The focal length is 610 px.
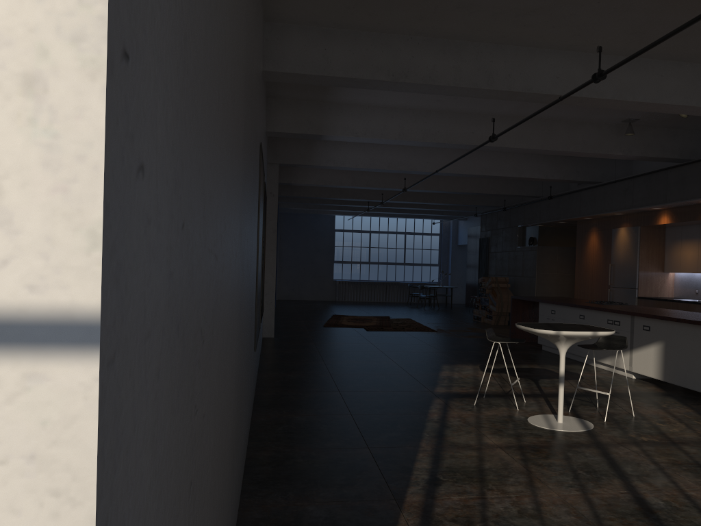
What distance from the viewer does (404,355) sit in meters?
10.3

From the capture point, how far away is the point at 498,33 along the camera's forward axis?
636 centimetres

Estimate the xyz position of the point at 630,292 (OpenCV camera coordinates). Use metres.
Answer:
(5.11, 0.33, 12.17)

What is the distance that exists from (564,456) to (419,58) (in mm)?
4267

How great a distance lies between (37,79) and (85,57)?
0.05m

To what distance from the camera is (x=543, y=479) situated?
14.2ft

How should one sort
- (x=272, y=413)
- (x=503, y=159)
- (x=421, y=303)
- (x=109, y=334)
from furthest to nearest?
1. (x=421, y=303)
2. (x=503, y=159)
3. (x=272, y=413)
4. (x=109, y=334)

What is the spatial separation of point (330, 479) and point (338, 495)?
0.30m

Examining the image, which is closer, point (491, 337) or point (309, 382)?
point (491, 337)

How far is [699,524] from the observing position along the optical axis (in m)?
3.61

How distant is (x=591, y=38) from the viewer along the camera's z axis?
643 centimetres

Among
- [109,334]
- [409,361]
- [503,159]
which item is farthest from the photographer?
[503,159]

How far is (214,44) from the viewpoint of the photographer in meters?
1.56

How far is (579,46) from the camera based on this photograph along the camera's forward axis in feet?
21.9

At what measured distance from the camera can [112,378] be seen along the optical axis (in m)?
0.64

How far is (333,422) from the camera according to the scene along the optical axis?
5.72m

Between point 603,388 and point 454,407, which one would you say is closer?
point 454,407

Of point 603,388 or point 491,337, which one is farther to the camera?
point 603,388

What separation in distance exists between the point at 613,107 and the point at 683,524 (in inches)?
202

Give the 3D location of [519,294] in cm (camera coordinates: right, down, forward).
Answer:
(392, 51, 1653)

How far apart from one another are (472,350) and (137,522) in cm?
1060

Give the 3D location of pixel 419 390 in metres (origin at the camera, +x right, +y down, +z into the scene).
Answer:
(0.53, 1.38, 7.36)

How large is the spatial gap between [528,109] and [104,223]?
944cm
